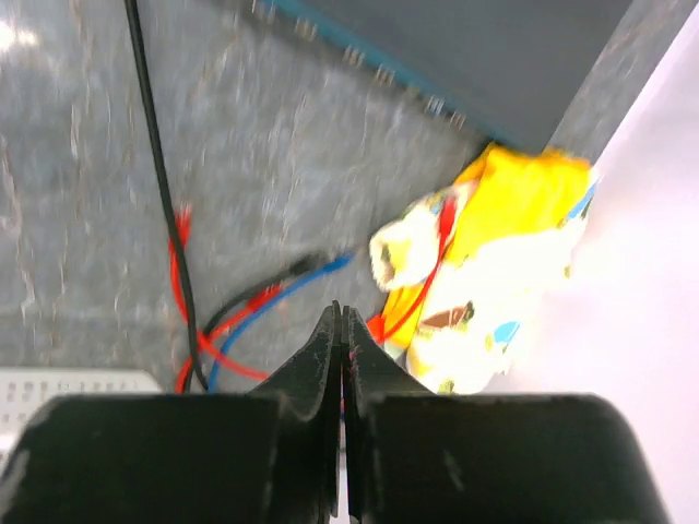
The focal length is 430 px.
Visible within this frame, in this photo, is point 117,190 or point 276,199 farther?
point 276,199

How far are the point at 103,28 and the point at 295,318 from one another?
280 mm

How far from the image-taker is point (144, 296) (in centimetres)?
34.5

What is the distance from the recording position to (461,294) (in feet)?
1.515

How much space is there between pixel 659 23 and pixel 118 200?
55.4cm

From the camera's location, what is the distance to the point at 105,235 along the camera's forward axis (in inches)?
12.10

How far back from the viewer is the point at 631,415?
469 millimetres

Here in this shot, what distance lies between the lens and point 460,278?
453 millimetres

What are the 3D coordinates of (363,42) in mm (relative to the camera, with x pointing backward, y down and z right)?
(-274, -142, 10)

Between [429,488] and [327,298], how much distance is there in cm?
40.7

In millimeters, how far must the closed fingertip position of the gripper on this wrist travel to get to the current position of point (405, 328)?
336

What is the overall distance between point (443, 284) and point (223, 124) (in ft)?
0.885

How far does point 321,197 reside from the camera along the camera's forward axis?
372mm

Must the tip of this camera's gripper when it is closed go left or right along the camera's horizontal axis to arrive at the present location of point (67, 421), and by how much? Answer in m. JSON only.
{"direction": "left", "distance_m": 0.020}

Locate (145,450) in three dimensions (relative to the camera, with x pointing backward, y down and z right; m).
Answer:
(-0.032, 0.014, -0.015)

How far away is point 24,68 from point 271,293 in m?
0.238

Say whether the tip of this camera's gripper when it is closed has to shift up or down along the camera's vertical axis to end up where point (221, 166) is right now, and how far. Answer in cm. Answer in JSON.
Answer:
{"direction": "up", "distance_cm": 9.3}

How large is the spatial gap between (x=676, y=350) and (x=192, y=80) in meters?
0.526

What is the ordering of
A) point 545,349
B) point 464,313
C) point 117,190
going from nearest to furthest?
point 117,190, point 464,313, point 545,349

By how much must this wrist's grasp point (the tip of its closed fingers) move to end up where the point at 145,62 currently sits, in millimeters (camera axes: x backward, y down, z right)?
(-116, -146, -124)

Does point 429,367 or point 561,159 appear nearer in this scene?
point 561,159

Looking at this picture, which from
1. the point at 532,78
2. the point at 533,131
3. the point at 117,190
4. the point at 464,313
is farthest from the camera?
the point at 464,313

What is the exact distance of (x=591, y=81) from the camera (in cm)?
44.6

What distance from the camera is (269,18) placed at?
0.933 ft

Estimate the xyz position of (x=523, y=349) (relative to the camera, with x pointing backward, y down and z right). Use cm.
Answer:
(-58.2, 11.9, 24.1)

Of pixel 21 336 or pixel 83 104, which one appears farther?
pixel 21 336

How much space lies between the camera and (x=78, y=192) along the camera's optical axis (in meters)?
0.286
